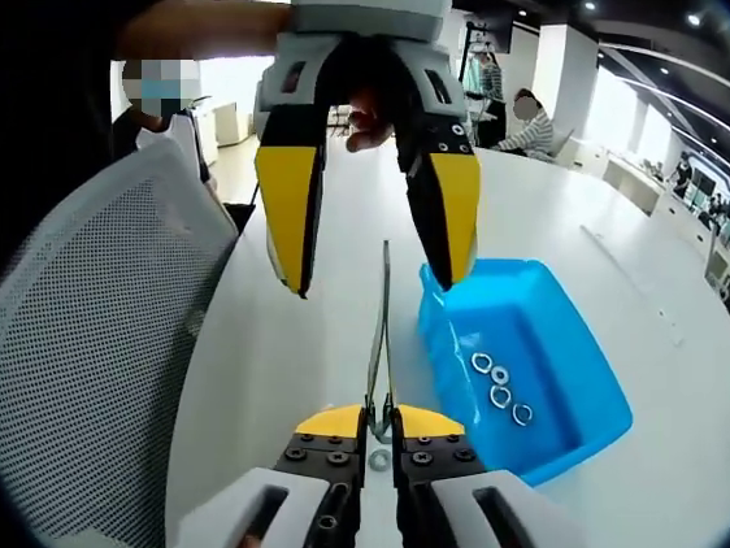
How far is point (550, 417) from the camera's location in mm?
151

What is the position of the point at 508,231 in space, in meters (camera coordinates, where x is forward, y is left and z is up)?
(0.351, -0.204, 0.062)

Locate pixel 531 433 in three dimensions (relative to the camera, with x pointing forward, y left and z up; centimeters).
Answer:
(14.4, -11.7, -11.3)

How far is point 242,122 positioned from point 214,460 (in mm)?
4506

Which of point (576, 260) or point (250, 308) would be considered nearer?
point (250, 308)

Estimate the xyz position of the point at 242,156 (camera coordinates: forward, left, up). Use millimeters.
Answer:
(3030, 1580, 1498)

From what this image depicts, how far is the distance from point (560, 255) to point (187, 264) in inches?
18.37

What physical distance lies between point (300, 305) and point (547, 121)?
239.2cm

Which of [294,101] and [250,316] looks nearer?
[294,101]

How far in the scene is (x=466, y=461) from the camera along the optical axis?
61 millimetres

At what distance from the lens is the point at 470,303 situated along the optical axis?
0.749 ft

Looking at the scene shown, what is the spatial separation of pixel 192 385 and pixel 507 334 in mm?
264

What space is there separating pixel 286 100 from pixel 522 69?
4762 millimetres

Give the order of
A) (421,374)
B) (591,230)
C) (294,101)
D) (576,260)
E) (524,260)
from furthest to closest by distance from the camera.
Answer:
(591,230) → (576,260) → (524,260) → (421,374) → (294,101)

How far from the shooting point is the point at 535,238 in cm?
34.4

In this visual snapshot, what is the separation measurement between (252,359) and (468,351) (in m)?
0.170

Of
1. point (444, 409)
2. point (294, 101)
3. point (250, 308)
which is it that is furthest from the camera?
point (250, 308)

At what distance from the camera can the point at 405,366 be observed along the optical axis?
194 mm

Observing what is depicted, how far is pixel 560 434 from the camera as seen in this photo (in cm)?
13.9

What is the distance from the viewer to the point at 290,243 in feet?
0.274

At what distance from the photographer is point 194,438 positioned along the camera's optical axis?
0.451 ft

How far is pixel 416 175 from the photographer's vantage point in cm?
10.2

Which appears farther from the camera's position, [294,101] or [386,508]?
[386,508]
